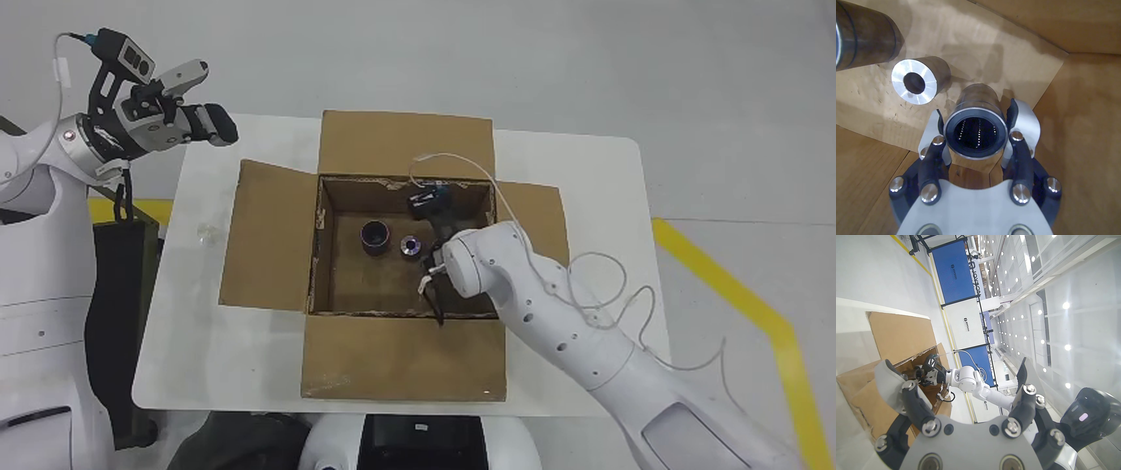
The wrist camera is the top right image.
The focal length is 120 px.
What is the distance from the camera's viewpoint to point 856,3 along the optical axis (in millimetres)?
104

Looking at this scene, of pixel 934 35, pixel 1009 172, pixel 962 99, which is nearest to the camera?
pixel 1009 172

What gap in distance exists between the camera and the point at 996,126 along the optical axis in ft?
0.295

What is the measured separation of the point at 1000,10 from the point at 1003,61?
0.156 ft

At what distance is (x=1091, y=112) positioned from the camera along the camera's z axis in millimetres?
84

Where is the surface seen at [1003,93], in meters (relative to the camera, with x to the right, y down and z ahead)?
(0.030, -0.030, 0.149)

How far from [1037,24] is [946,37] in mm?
89

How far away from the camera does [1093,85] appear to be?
8.8 centimetres

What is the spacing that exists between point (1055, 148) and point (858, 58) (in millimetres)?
180

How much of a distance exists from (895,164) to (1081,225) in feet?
0.687

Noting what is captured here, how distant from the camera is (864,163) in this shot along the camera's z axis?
15.6 centimetres

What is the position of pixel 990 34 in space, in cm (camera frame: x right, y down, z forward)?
(1.1, -8.7, 11.9)

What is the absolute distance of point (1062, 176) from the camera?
0.305 ft

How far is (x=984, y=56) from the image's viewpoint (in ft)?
0.424

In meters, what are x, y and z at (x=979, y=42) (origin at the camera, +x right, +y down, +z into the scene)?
(-0.001, -0.080, 0.123)

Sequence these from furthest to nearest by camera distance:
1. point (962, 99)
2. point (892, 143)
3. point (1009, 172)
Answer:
point (892, 143) > point (962, 99) > point (1009, 172)

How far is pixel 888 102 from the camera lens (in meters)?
0.159

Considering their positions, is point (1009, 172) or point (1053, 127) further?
point (1053, 127)

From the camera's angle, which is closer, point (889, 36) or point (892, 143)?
point (889, 36)

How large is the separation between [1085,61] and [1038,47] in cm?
4.7

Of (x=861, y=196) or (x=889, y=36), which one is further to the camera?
(x=861, y=196)

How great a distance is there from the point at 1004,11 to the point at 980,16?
2.6cm

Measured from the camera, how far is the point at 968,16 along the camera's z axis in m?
0.111
